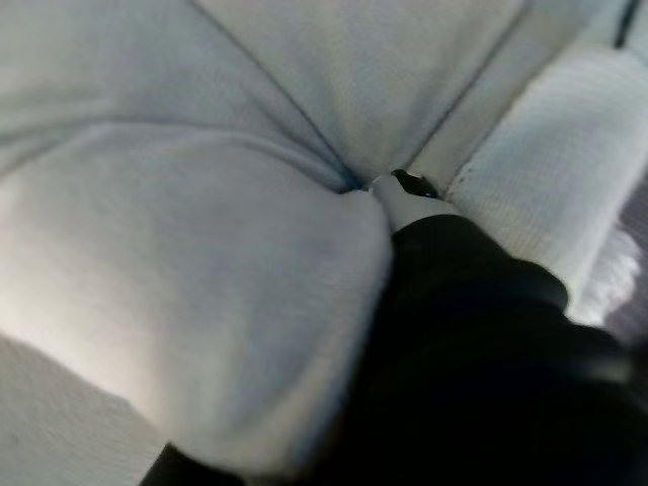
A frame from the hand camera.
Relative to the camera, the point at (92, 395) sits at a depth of 17.0 inches.
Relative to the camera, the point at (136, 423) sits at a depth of 18.4 inches.
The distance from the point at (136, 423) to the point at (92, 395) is 3.2 inches.
